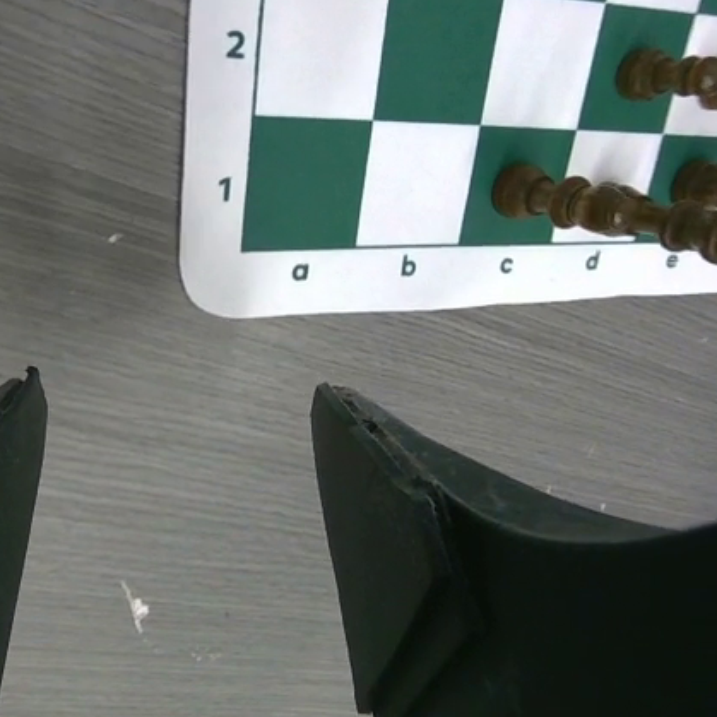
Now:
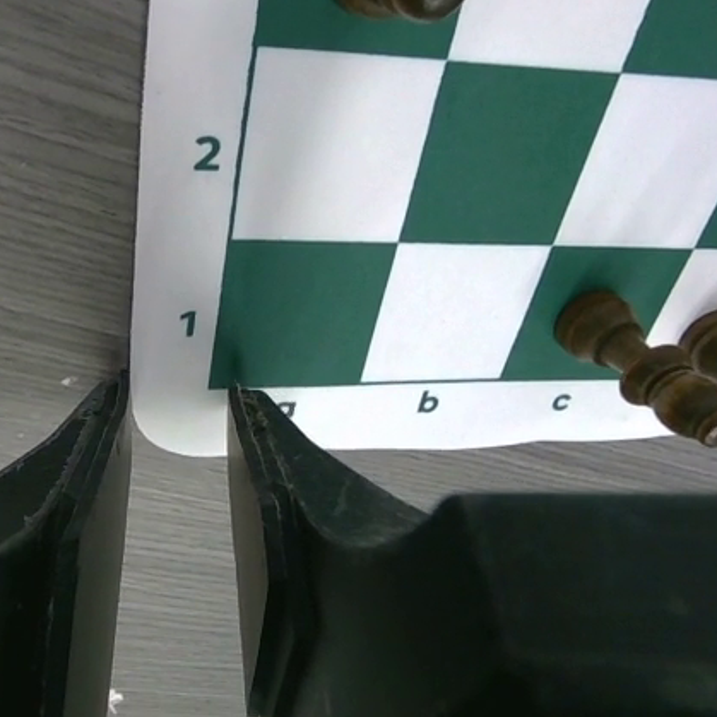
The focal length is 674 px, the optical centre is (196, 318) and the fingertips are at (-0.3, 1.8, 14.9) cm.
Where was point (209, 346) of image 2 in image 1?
[241, 210]
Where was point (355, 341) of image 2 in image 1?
[349, 208]
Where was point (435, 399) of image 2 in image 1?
[413, 263]
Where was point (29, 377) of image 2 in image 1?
[84, 233]
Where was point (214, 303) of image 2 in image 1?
[244, 171]
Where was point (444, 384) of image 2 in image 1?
[418, 248]
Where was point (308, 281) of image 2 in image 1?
[312, 153]
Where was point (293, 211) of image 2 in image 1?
[297, 93]
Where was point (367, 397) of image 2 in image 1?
[361, 261]
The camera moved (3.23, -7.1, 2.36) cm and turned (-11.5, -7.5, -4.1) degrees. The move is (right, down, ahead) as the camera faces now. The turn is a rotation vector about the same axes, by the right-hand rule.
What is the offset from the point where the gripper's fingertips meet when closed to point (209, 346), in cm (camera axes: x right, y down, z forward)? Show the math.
Match in image 1: (241, 210)
Lens distortion: small
Corrected for the turn = (241, 210) rotated by (11.5, 7.5, 4.1) degrees = (350, 68)
Shift in y = 68 - 346 = -278 px
Pixels from centre = 68 - 318 = -250 px
Depth = (focal length × move down - pixels from centre × move ahead) / shift = (674 × (-7.1) - (-250) × 2.36) / (-278) = (-4785.4 - (-590)) / (-278) = -4195.4 / (-278) = 15.1 cm
Right of the camera = (x - centre x) × depth / focal length = (209 - 196) × 15.1 / 674 = 0.3 cm
Down from the camera = (y - centre y) × depth / focal length = (346 - 318) × 15.1 / 674 = 0.6 cm
From the fingertips = (right, down, depth) - fingertips = (0.3, 0.6, 15.1) - (-0.3, 1.8, 14.9) = (0.6, -1.2, 0.2) cm
Would the fingertips close on that exact spot? maybe
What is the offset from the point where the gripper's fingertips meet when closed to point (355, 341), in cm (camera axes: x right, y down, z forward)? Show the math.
Match in image 1: (349, 208)
Lens distortion: small
Corrected for the turn = (349, 208) rotated by (11.5, 7.5, 4.1) degrees = (470, 70)
Shift in y = 70 - 341 = -271 px
Pixels from centre = 70 - 318 = -248 px
Depth = (focal length × move down - pixels from centre × move ahead) / shift = (674 × (-7.1) - (-248) × 2.36) / (-271) = (-4785.4 - (-585.28)) / (-271) = -4200.12 / (-271) = 15.5 cm
Right of the camera = (x - centre x) × depth / focal length = (355 - 196) × 15.5 / 674 = 3.7 cm
Down from the camera = (y - centre y) × depth / focal length = (341 - 318) × 15.5 / 674 = 0.5 cm
From the fingertips = (right, down, depth) - fingertips = (3.7, 0.5, 15.5) - (-0.3, 1.8, 14.9) = (4.0, -1.3, 0.6) cm
Would the fingertips close on that exact spot? maybe
